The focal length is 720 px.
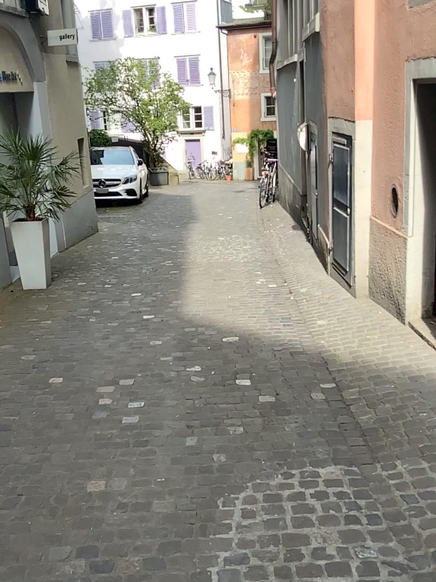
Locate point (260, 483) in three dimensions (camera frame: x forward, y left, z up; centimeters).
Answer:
(317, -19, -84)

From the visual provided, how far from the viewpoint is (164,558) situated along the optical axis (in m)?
2.64

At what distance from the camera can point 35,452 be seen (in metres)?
3.53

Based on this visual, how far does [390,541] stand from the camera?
2.68m

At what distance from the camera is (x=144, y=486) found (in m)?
3.17

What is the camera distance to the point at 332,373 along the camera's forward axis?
14.6 feet

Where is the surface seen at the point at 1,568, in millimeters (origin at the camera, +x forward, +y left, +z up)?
(2601, 782, -1001)

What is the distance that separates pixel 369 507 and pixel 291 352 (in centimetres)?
203

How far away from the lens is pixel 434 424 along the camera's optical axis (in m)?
3.58

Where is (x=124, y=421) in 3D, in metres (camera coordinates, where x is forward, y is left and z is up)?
(3.88, 0.50, -0.70)

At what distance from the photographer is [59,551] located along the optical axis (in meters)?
2.70

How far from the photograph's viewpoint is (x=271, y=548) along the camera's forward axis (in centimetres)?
268

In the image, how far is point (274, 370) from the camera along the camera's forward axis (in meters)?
4.59
